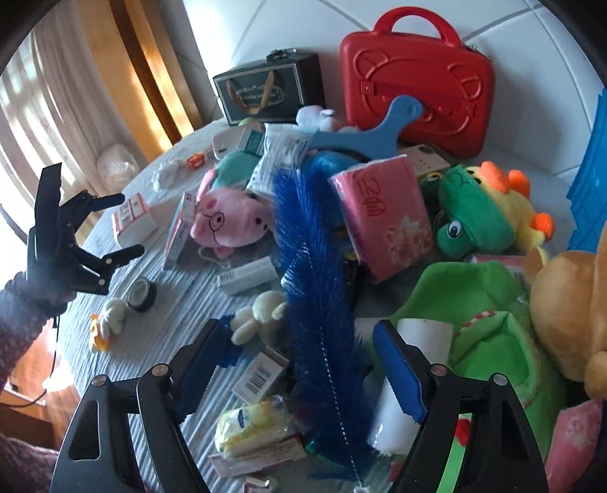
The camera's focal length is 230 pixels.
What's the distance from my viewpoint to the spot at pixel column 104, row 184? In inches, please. 40.5
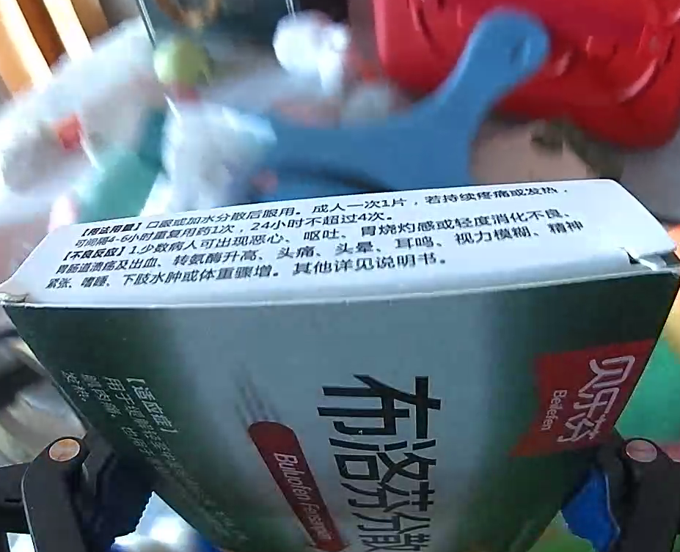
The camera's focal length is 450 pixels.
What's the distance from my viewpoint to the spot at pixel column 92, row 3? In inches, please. 24.4
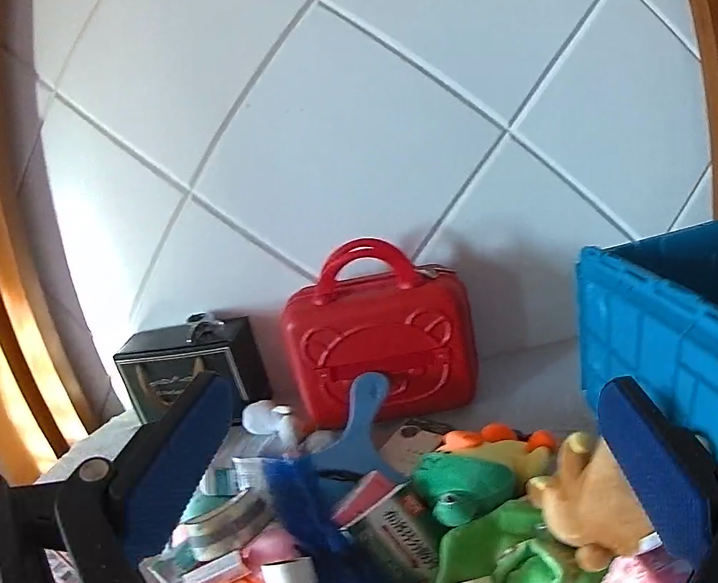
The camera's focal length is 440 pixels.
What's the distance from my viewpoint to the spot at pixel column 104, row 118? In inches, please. 29.2
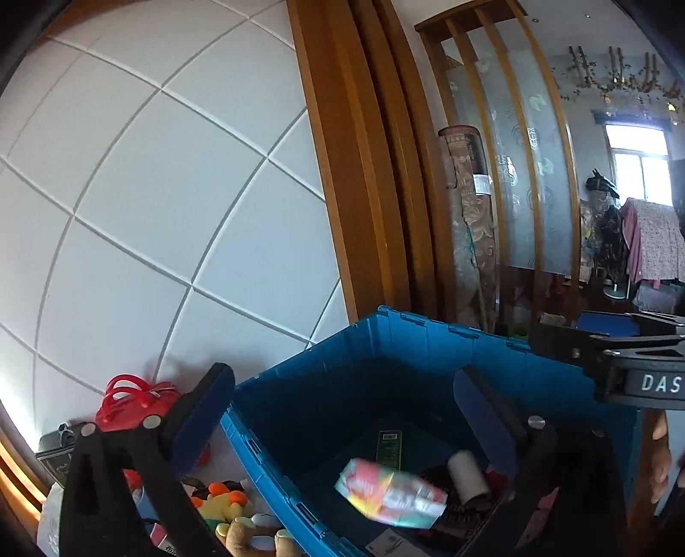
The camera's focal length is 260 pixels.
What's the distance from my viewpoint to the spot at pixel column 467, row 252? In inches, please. 41.5
